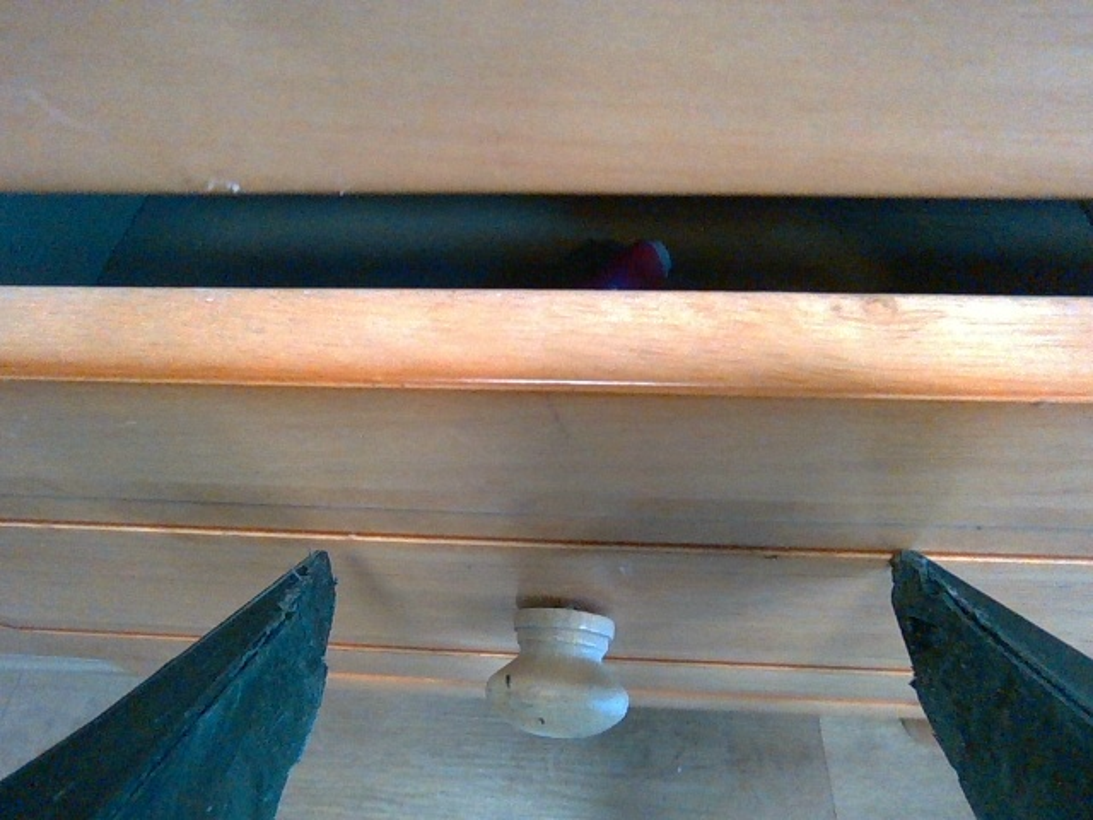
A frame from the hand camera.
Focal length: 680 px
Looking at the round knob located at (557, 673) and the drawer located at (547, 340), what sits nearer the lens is the drawer.
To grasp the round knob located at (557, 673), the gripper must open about 2.1 cm.
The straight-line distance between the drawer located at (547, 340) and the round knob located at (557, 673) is 7.0 cm.
